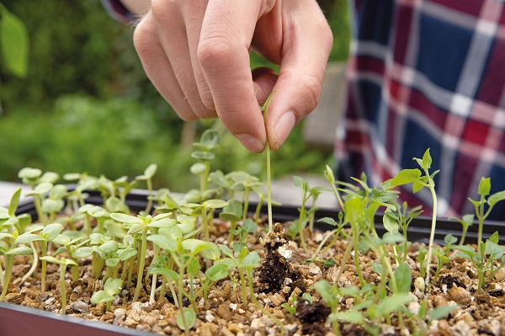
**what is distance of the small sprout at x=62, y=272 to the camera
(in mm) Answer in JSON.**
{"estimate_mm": 350}

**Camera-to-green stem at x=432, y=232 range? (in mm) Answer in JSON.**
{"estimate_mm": 357}

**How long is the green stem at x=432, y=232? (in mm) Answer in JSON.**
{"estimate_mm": 54}

